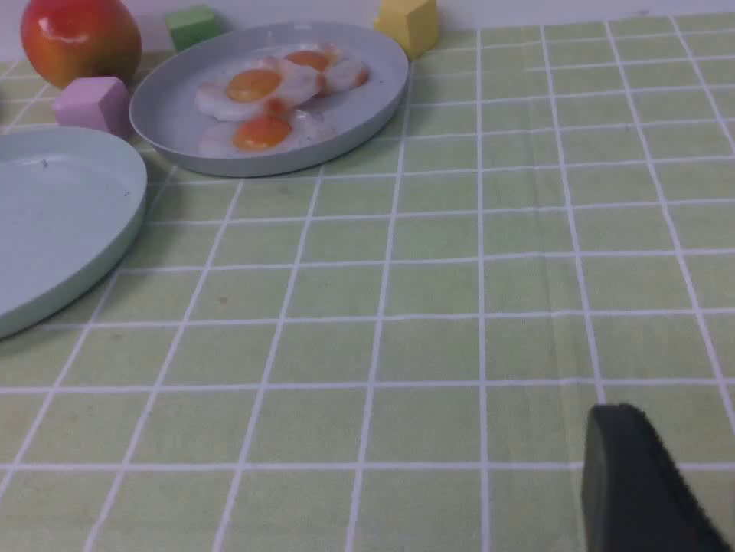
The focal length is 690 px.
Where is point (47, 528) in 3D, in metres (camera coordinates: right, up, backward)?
(-0.121, -0.096, -0.273)

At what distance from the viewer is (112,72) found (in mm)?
521

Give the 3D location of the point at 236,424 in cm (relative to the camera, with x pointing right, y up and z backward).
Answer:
(-5.5, -6.3, -29.6)

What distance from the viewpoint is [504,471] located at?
0.261 meters

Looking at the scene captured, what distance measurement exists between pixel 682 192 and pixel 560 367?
144 millimetres

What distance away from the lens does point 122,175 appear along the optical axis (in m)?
0.440

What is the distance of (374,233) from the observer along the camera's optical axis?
380mm

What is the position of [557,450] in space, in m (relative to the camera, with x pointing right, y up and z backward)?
(0.074, -0.068, -0.264)

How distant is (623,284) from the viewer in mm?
325

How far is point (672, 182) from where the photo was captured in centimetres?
37.7

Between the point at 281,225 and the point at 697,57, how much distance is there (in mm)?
316

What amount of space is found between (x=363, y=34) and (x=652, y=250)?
29.4 centimetres

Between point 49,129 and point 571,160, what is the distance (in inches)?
13.11

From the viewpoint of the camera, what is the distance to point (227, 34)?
54.6 cm

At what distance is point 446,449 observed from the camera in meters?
0.272

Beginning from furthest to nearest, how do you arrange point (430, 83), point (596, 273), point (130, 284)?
point (430, 83) → point (130, 284) → point (596, 273)

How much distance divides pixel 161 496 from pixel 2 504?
0.065 m

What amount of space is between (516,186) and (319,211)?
0.373ft

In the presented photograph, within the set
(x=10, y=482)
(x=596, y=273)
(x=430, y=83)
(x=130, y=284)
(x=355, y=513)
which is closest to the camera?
(x=355, y=513)

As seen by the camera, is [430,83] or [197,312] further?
[430,83]

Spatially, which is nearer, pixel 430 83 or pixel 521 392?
pixel 521 392

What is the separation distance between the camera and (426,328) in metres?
0.321

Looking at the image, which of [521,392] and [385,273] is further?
[385,273]
